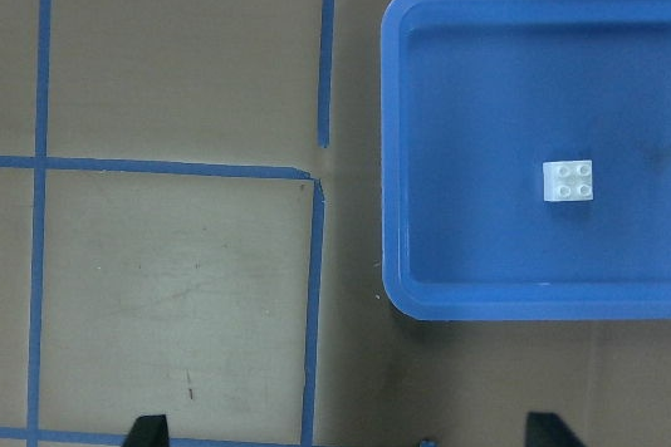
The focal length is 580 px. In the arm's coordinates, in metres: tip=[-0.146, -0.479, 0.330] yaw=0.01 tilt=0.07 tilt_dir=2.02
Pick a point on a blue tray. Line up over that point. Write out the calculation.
Blue tray: pixel (509, 77)
Going straight down, the gripper lands at: (332, 261)
Offset right in the image ≈ 0.148 m
Offset up in the image ≈ 0.155 m
Image right, in the arm's axes = (cos(yaw), sin(yaw)) = (cos(0.01), sin(0.01)) = (1.000, 0.010)
Image up, in the arm's axes = (-sin(yaw), cos(yaw)) = (-0.010, 1.000)
Move = offset right × image right + offset up × image up = 0.148 × (1.000, 0.010) + 0.155 × (-0.010, 1.000) = (0.146, 0.156) m
Goal = tip + move = (-0.146, -0.479) + (0.146, 0.156) = (0.000, -0.323) m
Length of the move = √(0.146² + 0.156²) = 0.214 m
Already lined up (within 0.02 m)? 0.214 ≥ 0.02, so no
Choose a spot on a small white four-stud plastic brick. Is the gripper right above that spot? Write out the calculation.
Small white four-stud plastic brick: pixel (568, 177)
Going straight down, the gripper lands at: (332, 261)
Offset right in the image ≈ 0.189 m
Offset up in the image ≈ 0.071 m
Image right, in the arm's axes = (cos(yaw), sin(yaw)) = (cos(0.01), sin(0.01)) = (1.000, 0.010)
Image up, in the arm's axes = (-sin(yaw), cos(yaw)) = (-0.010, 1.000)
Move = offset right × image right + offset up × image up = 0.189 × (1.000, 0.010) + 0.071 × (-0.010, 1.000) = (0.188, 0.073) m
Goal = tip + move = (-0.146, -0.479) + (0.188, 0.073) = (0.042, -0.406) m
Length of the move = √(0.188² + 0.073²) = 0.202 m
Lined up (within 0.02 m)? 0.202 ≥ 0.02, so no
